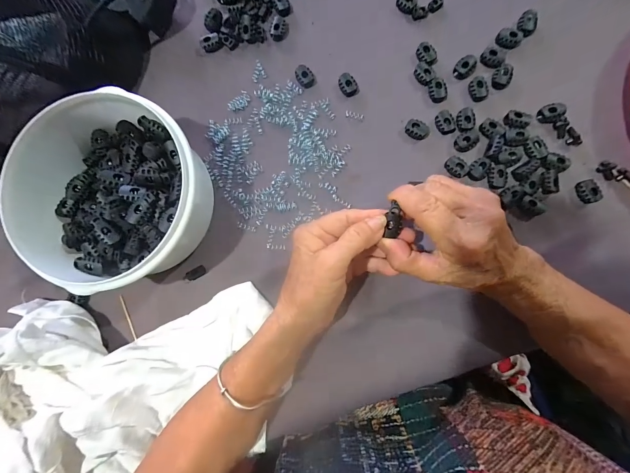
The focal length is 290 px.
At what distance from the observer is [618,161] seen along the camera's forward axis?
0.874ft

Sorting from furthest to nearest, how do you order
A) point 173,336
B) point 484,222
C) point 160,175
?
point 173,336 → point 160,175 → point 484,222

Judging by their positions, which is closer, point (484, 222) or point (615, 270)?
point (484, 222)

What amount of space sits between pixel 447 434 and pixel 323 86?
0.339 m

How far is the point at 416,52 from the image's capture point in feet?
0.964

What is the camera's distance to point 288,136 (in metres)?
0.299

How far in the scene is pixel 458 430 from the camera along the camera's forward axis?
0.753 feet

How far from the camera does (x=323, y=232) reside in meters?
0.241

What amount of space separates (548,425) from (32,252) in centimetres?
45.5

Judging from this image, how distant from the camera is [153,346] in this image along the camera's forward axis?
276 mm

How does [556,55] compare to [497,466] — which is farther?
[556,55]

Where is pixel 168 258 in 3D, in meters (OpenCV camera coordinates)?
(-0.138, 0.021, 0.272)

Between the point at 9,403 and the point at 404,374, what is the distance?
0.379 metres

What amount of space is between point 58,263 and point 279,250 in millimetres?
187

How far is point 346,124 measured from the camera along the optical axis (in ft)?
0.974

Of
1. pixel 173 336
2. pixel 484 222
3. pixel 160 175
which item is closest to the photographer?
pixel 484 222

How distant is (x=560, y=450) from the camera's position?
0.727 feet

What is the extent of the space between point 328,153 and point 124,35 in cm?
24.6

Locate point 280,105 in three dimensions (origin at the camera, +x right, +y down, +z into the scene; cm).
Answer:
(-3.6, -13.8, 30.3)

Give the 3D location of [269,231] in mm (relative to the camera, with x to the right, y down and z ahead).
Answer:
(-47, -5, 294)

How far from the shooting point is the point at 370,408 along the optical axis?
295mm

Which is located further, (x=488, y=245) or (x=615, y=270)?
(x=615, y=270)

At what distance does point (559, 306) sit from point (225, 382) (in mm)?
267
